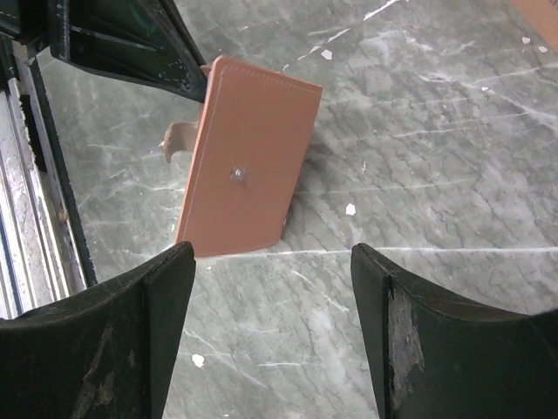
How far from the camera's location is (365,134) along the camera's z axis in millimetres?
230

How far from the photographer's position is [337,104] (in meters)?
0.239

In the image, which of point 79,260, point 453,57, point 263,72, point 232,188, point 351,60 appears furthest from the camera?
point 79,260

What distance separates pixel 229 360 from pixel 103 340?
19.1 centimetres

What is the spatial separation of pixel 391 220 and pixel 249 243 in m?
0.091

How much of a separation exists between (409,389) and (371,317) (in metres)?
0.034

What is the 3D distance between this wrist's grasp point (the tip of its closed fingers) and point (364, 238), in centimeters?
9.3

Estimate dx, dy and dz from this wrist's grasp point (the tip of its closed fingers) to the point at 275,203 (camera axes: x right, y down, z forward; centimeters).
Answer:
(-0.3, -1.9, 5.8)

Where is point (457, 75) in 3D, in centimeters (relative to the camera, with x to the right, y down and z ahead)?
(10.8, -8.3, 21.5)

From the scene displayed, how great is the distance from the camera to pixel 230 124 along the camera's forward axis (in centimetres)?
16.0

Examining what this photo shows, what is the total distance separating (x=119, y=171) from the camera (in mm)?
298

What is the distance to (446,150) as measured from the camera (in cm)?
21.3

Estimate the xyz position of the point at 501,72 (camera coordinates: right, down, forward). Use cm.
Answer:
(13.2, -8.2, 20.7)

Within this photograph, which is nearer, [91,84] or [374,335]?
[374,335]

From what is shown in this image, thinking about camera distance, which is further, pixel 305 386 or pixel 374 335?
pixel 305 386

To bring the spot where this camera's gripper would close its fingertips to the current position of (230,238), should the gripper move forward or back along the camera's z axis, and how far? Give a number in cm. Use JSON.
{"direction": "forward", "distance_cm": 4.6}

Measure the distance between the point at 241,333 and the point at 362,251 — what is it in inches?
6.02

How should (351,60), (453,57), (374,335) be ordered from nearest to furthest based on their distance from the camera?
(374,335)
(453,57)
(351,60)

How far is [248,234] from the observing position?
20.4 centimetres

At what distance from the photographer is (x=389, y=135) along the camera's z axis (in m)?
0.225

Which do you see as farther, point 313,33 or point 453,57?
point 313,33

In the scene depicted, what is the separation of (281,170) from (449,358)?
0.482 ft

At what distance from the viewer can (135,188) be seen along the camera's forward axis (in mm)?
290

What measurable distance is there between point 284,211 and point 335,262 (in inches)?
1.94

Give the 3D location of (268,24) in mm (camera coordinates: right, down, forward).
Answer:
(-13, -140, 262)

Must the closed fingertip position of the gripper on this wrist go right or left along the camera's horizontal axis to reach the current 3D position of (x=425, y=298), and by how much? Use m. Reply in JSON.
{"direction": "right", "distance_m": 0.036}

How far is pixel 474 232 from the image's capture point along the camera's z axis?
20.4 cm
